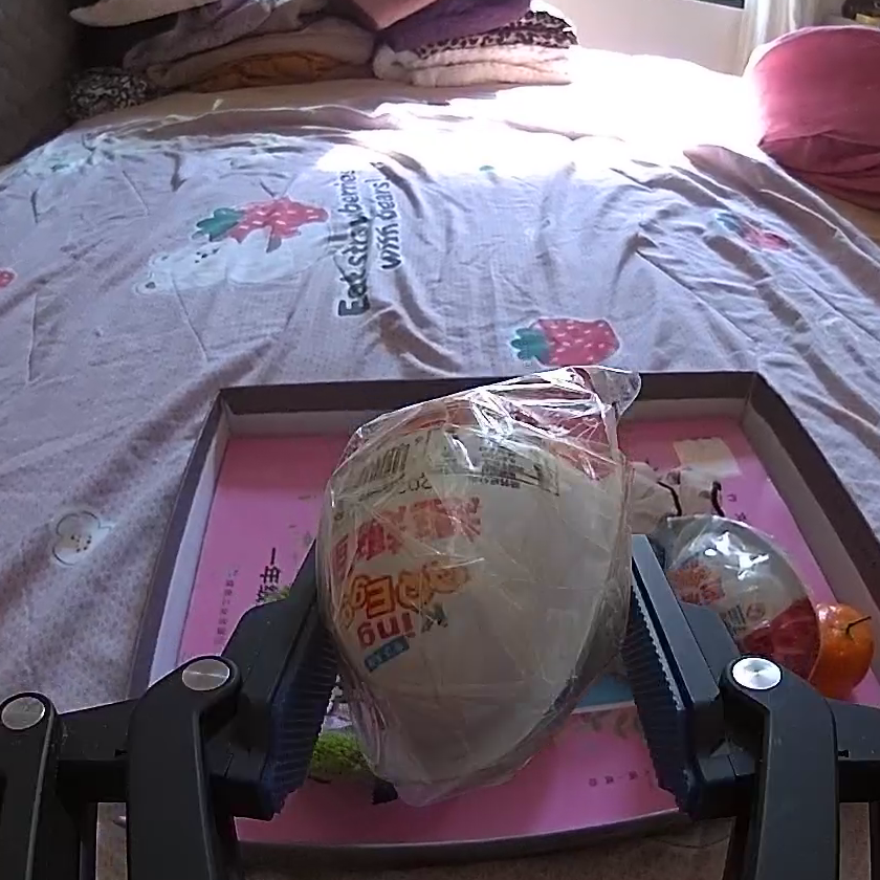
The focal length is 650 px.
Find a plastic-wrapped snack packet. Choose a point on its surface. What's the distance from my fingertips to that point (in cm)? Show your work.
Where the fingertips would meet: at (487, 550), depth ≈ 13.1 cm
Plastic-wrapped snack packet: at (473, 531), depth ≈ 8.0 cm
Forward = object depth - fingertip depth = 8.0 - 13.1 = -5.1 cm
Right of the fingertips ≈ -0.2 cm
Down from the fingertips ≈ -1.6 cm
Total distance = sqrt(forward^2 + right^2 + down^2) = sqrt((-5.1)^2 + (-0.2)^2 + (-1.6)^2) = 5.3 cm
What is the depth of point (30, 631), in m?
0.210
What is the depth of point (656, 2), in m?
2.403
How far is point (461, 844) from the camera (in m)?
0.148
